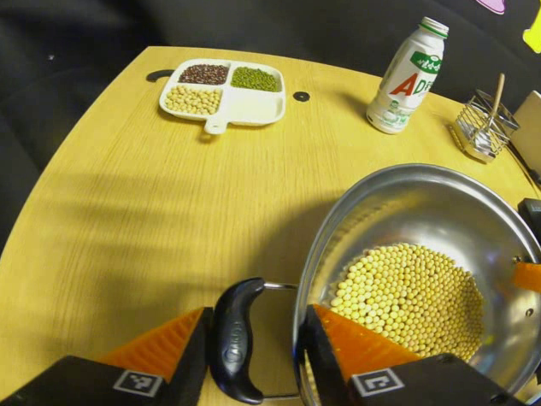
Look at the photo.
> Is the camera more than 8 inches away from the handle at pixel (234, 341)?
No.
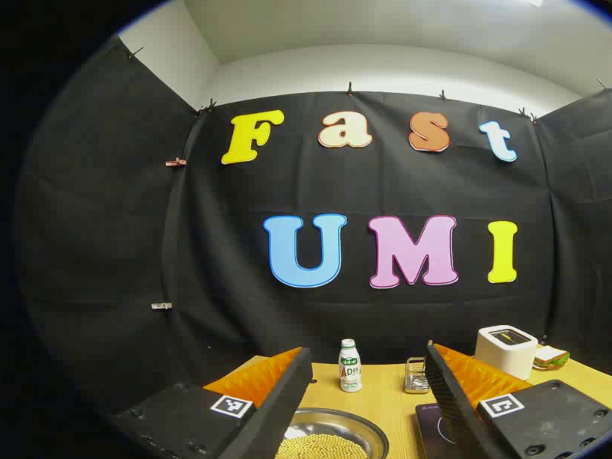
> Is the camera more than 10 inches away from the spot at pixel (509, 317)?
Yes.
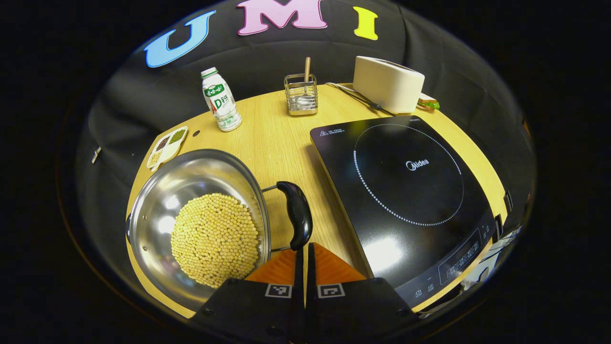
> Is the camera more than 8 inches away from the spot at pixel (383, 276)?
No.
